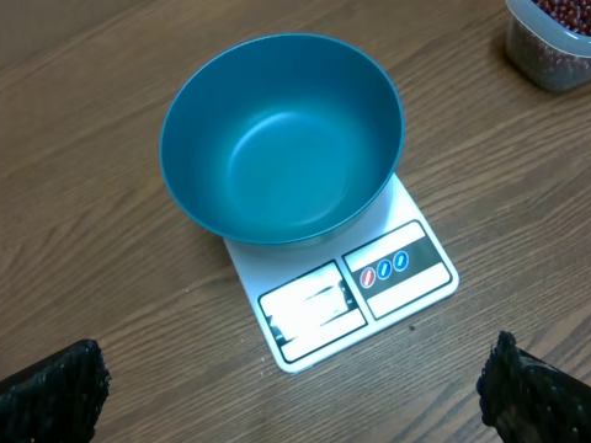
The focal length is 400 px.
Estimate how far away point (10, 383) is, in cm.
7.0
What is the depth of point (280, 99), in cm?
34.1
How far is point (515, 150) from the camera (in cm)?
35.4
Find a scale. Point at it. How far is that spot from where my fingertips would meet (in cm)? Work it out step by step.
Where the fingertips would meet: pixel (297, 363), depth ≈ 9.5 cm
Scale: pixel (337, 284), depth ≈ 31.0 cm
Forward = object depth - fingertip depth = 31.0 - 9.5 = 21.5 cm
Right of the fingertips ≈ 2.9 cm
Down from the fingertips ≈ 1.5 cm
Distance = √(forward² + right² + down²) = √(21.5² + 2.9² + 1.5²) = 21.7 cm
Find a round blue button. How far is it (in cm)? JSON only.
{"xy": [400, 259], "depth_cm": 31.1}
